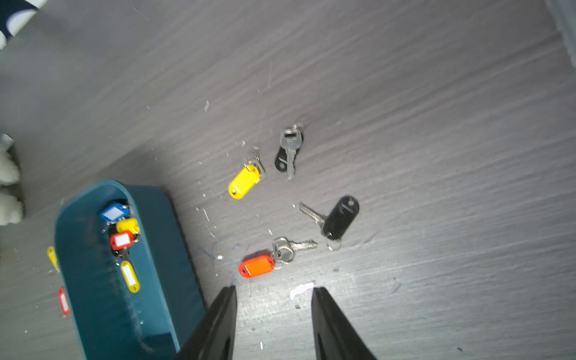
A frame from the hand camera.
Should the hand be moved left or right to match up with the yellow-tagged key at (249, 176)?
Answer: Left, no doubt.
What's the range from the camera to the yellow-tagged key at (249, 176)? Roughly is fine.
Answer: It's about 10 inches away.
